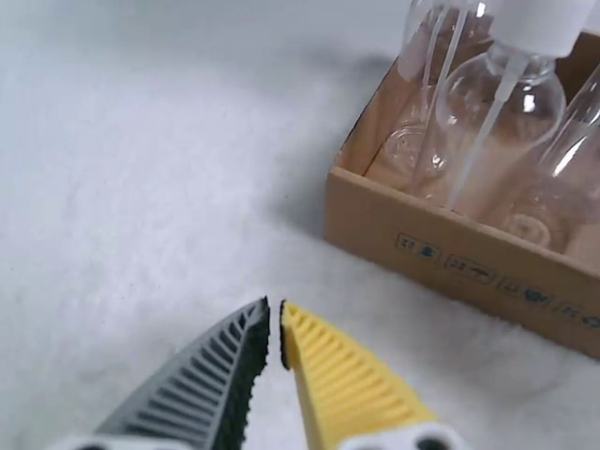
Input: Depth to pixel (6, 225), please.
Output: Roughly 27.6 cm.
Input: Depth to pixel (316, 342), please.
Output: Roughly 11.6 cm.
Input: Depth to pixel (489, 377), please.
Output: Roughly 22.1 cm.
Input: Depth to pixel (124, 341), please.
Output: Roughly 23.5 cm.
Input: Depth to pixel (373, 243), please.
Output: Roughly 24.0 cm.
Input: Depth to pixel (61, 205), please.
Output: Roughly 28.8 cm.
